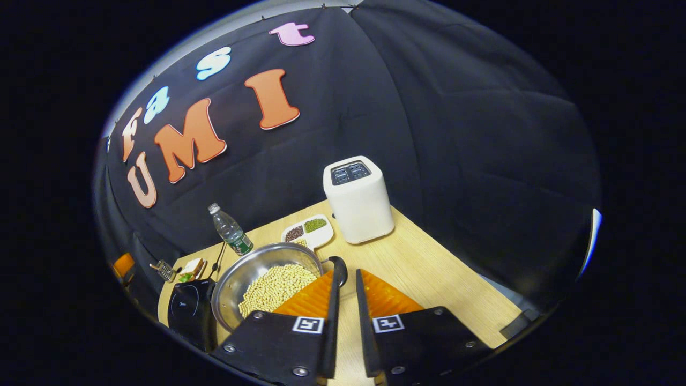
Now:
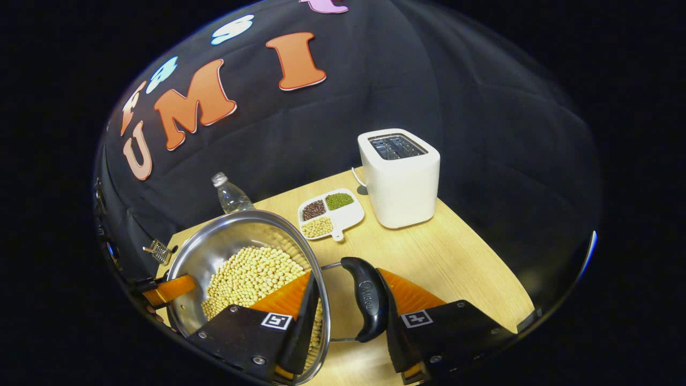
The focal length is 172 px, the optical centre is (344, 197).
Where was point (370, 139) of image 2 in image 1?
[332, 169]
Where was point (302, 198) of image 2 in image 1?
[286, 225]
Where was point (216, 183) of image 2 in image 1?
[211, 211]
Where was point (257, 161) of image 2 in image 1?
[248, 194]
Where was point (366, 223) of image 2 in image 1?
[336, 241]
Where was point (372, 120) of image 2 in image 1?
[345, 149]
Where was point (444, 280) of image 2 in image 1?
[400, 286]
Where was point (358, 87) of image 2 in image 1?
[328, 121]
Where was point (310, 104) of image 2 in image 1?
[288, 141]
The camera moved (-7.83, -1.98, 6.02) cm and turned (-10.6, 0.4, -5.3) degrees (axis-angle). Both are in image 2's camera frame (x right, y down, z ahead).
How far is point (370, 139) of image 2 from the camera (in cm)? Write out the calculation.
Same point in image 1: (332, 169)
Lens distortion: too large to triangulate
Depth: about 35.4 cm
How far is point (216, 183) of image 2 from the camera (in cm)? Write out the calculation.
Same point in image 1: (211, 211)
Lens distortion: too large to triangulate
Depth: about 25.1 cm
